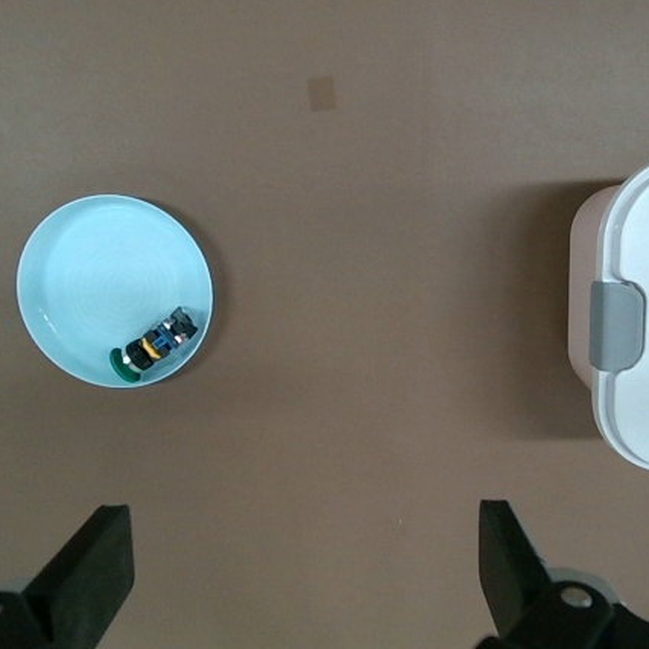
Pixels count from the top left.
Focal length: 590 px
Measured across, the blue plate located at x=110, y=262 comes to 186 millimetres.
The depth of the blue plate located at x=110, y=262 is 567 millimetres.
